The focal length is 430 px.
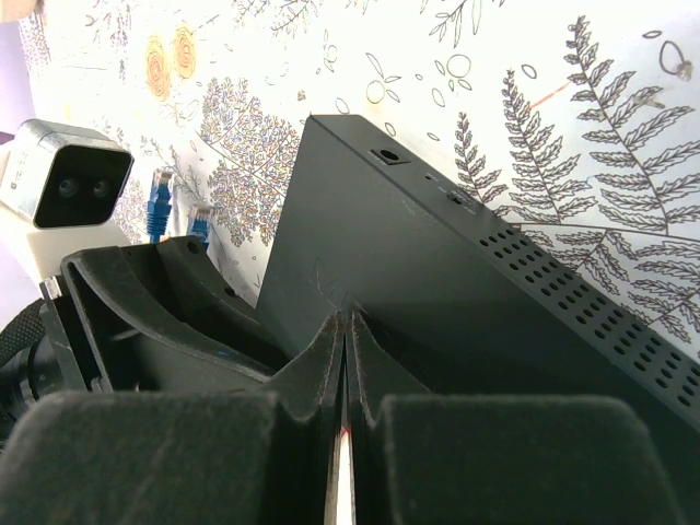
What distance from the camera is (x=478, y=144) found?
130 millimetres

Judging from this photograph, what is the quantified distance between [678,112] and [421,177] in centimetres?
6.4

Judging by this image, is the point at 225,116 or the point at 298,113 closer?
the point at 298,113

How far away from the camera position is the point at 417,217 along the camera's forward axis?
0.12 metres

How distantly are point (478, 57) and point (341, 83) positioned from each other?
0.06 metres

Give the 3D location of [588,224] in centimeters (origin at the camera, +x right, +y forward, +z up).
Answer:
(6.3, 11.3, 1.1)

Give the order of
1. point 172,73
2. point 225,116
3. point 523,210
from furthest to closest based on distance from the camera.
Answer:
point 172,73 > point 225,116 > point 523,210

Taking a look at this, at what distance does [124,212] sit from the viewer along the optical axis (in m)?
0.38

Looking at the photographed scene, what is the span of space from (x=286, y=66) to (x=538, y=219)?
0.12 m

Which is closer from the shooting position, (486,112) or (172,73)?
(486,112)

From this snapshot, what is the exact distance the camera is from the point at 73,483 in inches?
1.18

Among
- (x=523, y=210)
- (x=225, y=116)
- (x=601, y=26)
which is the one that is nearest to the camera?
(x=601, y=26)

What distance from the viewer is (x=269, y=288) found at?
0.617 ft

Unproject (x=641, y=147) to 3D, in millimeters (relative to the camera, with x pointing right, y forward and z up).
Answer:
(69, 101, 29)

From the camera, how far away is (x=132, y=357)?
179 millimetres

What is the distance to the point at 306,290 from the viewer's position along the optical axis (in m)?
0.17

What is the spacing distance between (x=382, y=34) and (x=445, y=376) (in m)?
0.11

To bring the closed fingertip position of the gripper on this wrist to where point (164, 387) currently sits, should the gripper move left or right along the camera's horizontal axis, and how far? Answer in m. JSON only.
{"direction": "left", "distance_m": 0.077}

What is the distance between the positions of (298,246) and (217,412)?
13.4cm

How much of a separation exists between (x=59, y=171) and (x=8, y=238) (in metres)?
0.04

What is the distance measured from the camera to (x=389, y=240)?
0.429ft

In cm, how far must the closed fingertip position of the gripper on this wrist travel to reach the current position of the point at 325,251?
2.7

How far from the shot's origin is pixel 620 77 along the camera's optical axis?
101mm

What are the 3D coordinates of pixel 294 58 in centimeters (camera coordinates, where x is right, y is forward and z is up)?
(-2.3, 17.7, 8.7)

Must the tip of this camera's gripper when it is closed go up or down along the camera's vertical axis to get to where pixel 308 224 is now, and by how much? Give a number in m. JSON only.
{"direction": "up", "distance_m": 0.035}

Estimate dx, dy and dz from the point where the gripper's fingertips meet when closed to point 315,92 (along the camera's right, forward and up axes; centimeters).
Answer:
(-1.3, 2.4, 9.0)

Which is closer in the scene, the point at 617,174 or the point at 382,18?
the point at 617,174
